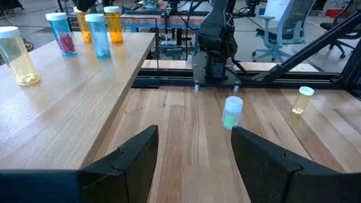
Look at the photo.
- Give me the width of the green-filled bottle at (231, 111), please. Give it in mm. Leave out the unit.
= 31
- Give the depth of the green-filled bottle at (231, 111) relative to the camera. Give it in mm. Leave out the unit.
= 341
